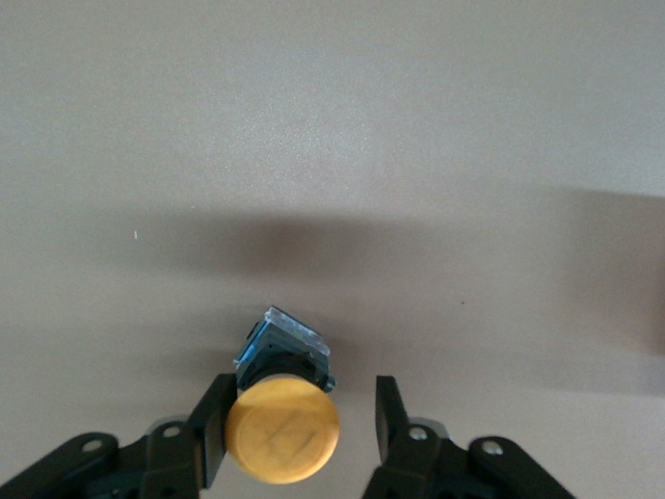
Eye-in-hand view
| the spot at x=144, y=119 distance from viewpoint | 19.2 cm |
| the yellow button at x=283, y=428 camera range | 12.3 cm |
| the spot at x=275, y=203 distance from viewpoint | 20.1 cm |
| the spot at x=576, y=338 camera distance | 22.1 cm |
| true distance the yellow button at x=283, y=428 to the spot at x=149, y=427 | 12.8 cm |
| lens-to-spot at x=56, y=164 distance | 19.3 cm |
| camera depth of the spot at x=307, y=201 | 20.2 cm |
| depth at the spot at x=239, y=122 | 19.5 cm |
